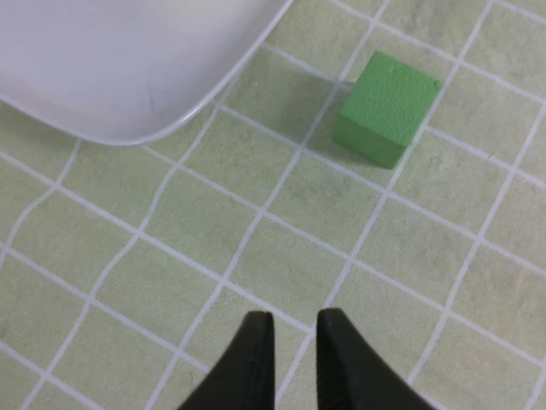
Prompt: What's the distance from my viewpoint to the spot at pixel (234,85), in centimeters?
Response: It's about 27.4 centimeters away.

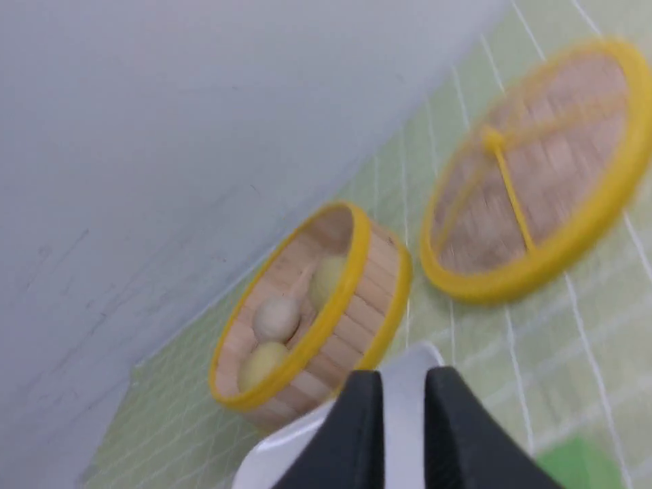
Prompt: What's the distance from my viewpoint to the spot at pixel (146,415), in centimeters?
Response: It's about 88.6 centimeters away.

